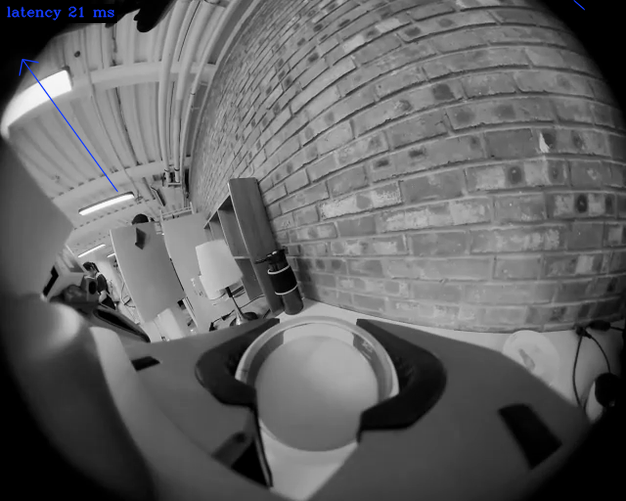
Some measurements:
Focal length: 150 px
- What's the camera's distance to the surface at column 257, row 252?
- 60.1 cm
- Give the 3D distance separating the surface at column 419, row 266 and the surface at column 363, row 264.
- 14.7 cm
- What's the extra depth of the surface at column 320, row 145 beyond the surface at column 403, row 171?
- 10.2 cm
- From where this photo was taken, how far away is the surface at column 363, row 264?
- 39.8 cm
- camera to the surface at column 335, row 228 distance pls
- 42.1 cm
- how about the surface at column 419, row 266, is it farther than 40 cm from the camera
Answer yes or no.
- No
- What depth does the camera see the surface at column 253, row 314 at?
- 60.5 cm
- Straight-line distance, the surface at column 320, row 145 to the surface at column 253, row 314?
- 69.6 cm
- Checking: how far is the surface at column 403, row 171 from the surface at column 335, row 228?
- 22.7 cm
